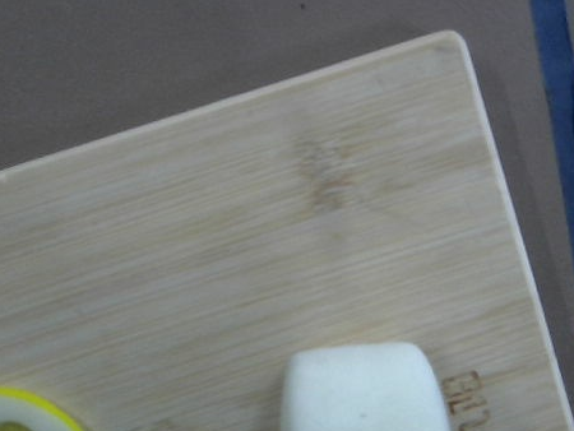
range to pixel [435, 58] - 0.146 meters
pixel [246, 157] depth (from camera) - 0.149 meters
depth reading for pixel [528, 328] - 0.153 meters
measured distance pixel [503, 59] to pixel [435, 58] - 0.026 meters
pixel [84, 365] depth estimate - 0.156 meters
